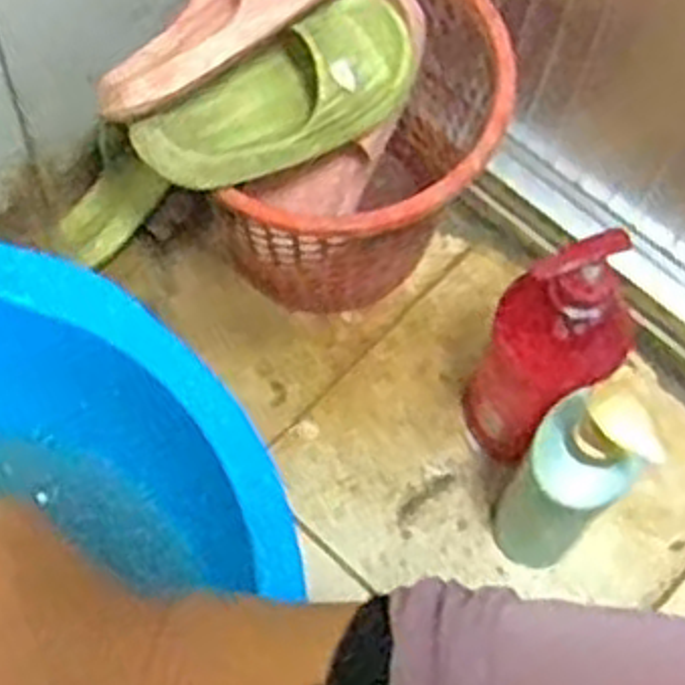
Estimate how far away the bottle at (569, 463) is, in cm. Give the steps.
Endpoints: (495, 543), (642, 402)
Actual size ≈ 13.7 cm
Size in the image = √((642 − 495)² + (543 − 402)²) = 204 px
Focal length ≈ 1200 px
Distance from the camera = focal length × actual size / size in the image = 1200 × 13.7 / 204 = 80.6 cm
